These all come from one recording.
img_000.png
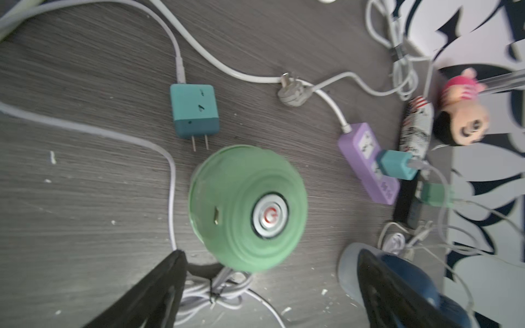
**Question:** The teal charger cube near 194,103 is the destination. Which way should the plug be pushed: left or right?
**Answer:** left

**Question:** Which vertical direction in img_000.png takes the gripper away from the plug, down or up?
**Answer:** down

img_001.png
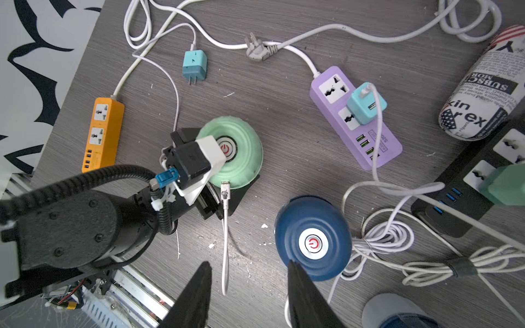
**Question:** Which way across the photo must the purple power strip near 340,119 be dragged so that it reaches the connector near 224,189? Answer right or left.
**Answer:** left

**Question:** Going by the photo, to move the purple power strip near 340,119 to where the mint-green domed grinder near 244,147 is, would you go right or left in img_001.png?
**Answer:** left

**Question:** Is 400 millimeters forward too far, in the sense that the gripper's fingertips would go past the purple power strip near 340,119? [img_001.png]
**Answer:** yes

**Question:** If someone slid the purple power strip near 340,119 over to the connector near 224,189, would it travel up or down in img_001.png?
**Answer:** down

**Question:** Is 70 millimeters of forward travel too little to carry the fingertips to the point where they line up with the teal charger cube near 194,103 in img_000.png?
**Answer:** yes

